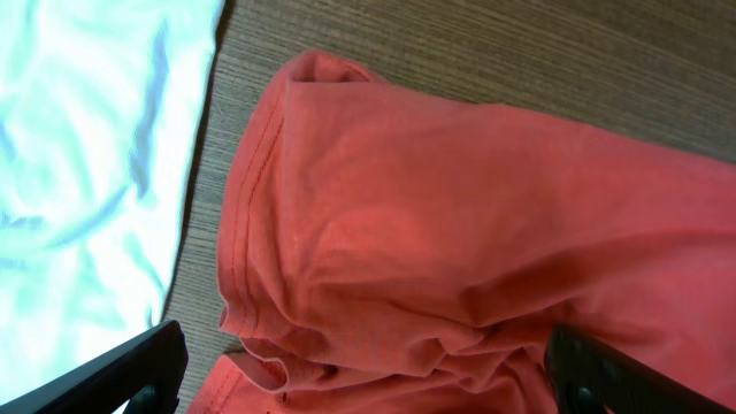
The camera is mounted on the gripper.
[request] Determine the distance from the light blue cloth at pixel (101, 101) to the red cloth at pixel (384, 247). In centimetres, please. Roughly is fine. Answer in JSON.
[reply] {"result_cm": 14}
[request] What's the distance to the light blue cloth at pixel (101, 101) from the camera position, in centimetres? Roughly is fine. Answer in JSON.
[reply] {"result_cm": 16}
